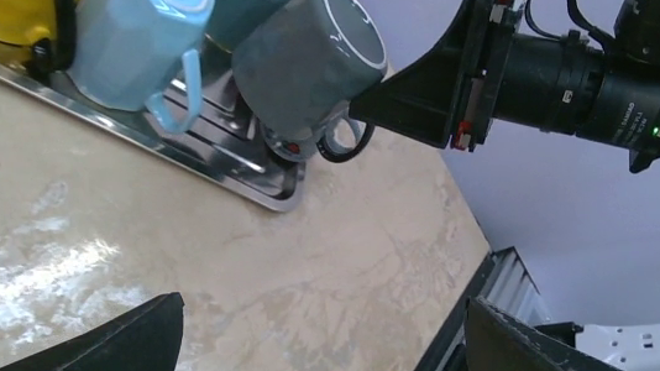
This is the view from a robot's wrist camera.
- Looking at the image, is the metal tray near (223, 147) situated on the gripper's left or right?
- left
- Looking at the image, is the light blue mug situated on the gripper's left or right?
- left
- What's the distance to the light blue mug from the camera position? Round it.
- 31 centimetres
- After going 40 centimetres forward, am I still short of the metal tray? Write 1 for yes and 0 for no.
- 0
